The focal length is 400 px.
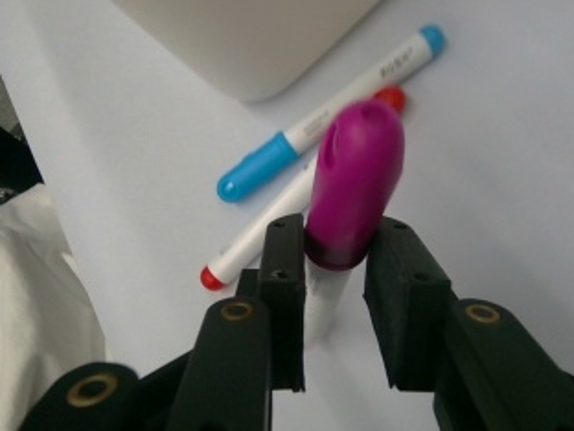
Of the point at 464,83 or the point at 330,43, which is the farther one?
the point at 330,43

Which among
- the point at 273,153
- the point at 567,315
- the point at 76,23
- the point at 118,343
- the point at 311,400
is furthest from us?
the point at 76,23

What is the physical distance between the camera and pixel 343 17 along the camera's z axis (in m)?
0.200

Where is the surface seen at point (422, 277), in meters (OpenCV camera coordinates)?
(0.026, 0.012, 0.076)

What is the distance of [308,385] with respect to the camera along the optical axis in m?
0.186

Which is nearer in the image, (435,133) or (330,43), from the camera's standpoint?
(435,133)

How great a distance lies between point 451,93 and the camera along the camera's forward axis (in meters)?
0.190

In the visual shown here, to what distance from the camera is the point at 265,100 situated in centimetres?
23.1

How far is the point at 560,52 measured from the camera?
175 millimetres

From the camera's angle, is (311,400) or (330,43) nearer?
(311,400)

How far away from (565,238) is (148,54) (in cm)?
26.8

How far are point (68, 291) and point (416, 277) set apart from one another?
0.345 meters

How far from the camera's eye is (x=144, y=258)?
241mm

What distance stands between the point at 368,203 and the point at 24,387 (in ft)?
1.050

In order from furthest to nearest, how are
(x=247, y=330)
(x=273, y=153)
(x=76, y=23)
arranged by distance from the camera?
(x=76, y=23)
(x=273, y=153)
(x=247, y=330)

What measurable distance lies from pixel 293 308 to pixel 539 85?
0.168 m

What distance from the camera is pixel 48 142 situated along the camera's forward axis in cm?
29.8

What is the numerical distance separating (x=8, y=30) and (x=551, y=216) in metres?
0.429

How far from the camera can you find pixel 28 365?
0.295 m

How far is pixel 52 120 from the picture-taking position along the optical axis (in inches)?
11.88

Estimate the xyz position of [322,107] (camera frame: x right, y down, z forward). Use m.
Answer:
(0.018, -0.054, 0.202)

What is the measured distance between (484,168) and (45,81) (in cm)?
32.2

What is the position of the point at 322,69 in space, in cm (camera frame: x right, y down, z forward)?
(2.0, -8.1, 22.0)
